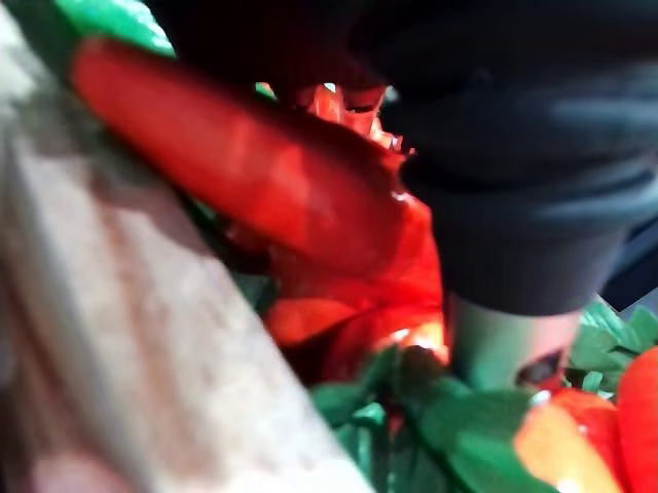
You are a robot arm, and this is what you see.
Q: Give me the range from the camera to pixel (130, 291).
Options: 5.3 in | 2.7 in
A: 2.7 in
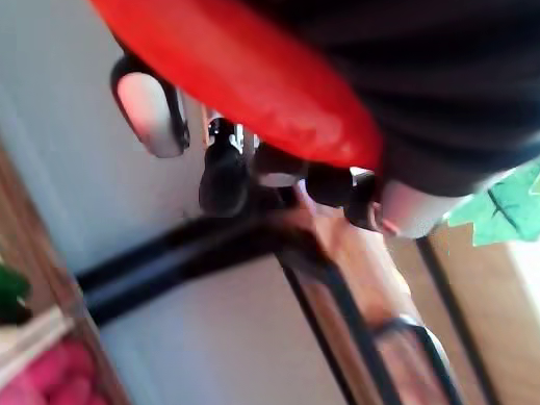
Q: Give me the range from the camera to pixel (320, 91).
Options: 1.6 in | 5.1 in | 9.2 in | 2.8 in
A: 2.8 in
